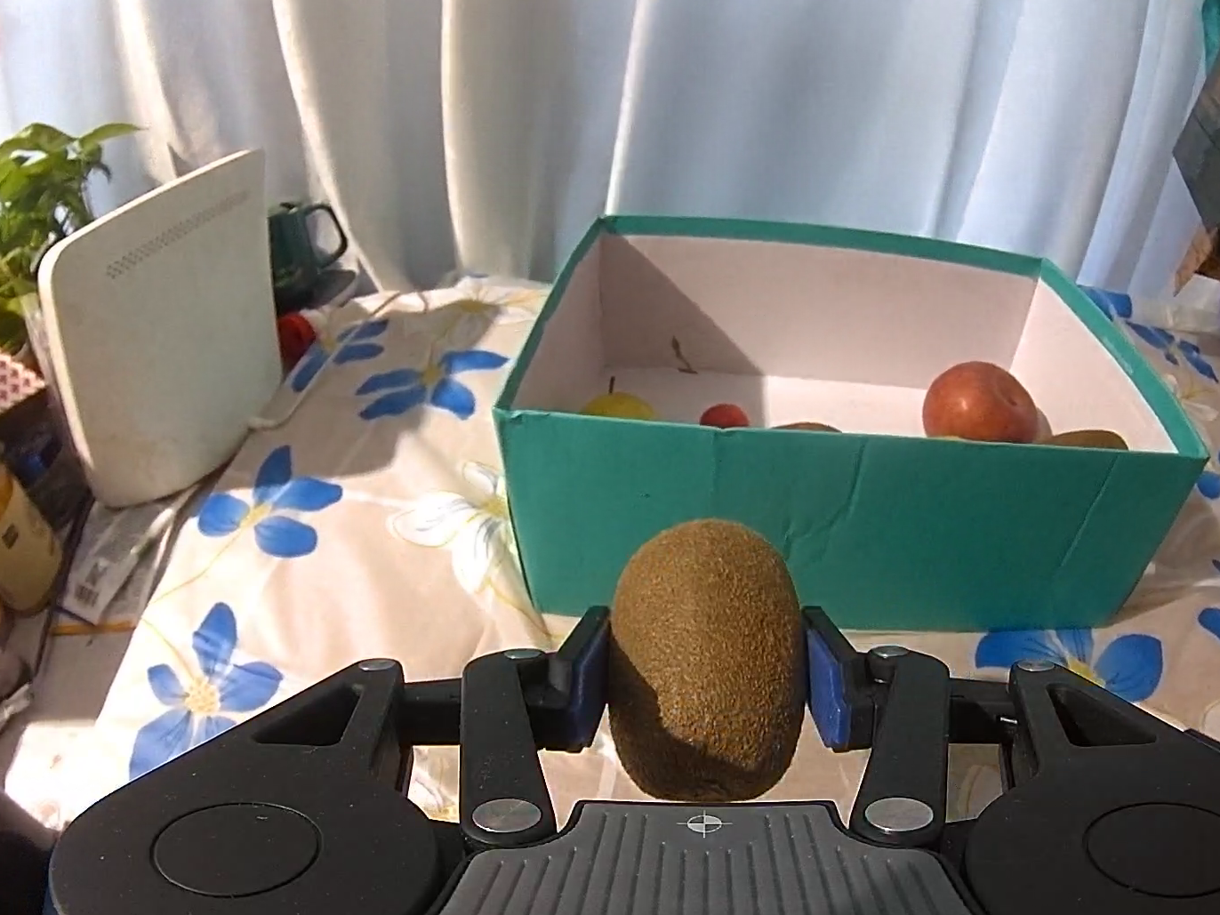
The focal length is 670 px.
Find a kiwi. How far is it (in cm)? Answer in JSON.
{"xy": [705, 657], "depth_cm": 11.2}
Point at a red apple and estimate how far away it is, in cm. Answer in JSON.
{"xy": [975, 402], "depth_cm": 33.8}
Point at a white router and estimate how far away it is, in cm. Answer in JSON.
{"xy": [160, 328], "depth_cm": 29.0}
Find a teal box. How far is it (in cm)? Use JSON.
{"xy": [840, 533], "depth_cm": 24.3}
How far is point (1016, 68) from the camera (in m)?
0.481
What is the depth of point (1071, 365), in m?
0.345
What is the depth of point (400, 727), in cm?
8.2
